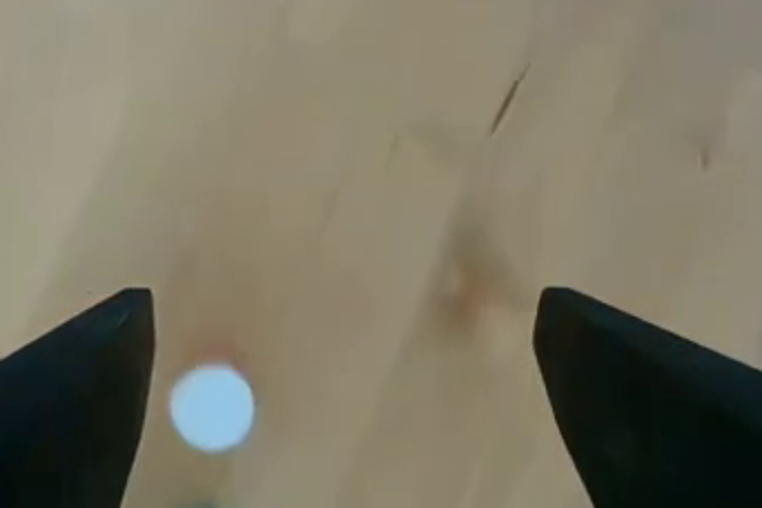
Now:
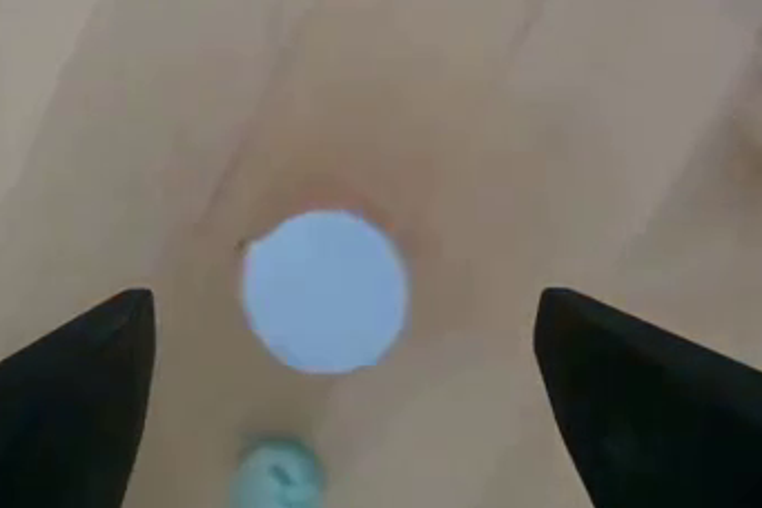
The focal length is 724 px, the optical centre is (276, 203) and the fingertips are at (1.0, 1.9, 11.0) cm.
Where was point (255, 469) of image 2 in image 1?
out of view
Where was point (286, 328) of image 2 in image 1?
[192, 428]
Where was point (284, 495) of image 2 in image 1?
out of view
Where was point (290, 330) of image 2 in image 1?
[195, 428]
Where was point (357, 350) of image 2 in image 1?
[231, 435]
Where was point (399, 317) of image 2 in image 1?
[254, 420]
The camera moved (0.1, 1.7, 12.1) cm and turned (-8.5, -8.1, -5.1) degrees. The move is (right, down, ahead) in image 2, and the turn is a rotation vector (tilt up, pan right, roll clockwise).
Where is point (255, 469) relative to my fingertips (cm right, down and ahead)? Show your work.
In image 1: out of view, so can't triangulate
Depth ≈ 17.8 cm
Right of the camera = (x − centre x) × depth ÷ focal length = (255 − 276) × 17.8 ÷ 724 = -0.5 cm
Down from the camera = (y − centre y) × depth ÷ focal length = (469 − 203) × 17.8 ÷ 724 = 6.5 cm
Offset = (right, down, depth) − fingertips = (-0.5, 6.5, 17.8) − (1.0, 1.9, 11.0) = (-1.5, 4.6, 6.8) cm
Is that point where the fingertips would close? no
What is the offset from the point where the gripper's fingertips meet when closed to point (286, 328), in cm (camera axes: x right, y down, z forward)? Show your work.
In image 1: (192, 428)
Lens distortion: small, but the point shifts too little to triangulate reliably
Depth ≈ 11.6 cm
Right of the camera = (x − centre x) × depth ÷ focal length = (286 − 276) × 11.6 ÷ 724 = 0.2 cm
Down from the camera = (y − centre y) × depth ÷ focal length = (328 − 203) × 11.6 ÷ 724 = 2.0 cm
Offset = (right, down, depth) − fingertips = (0.2, 2.0, 11.6) − (1.0, 1.9, 11.0) = (-0.8, 0.1, 0.6) cm
Is that point where the fingertips would close? maybe
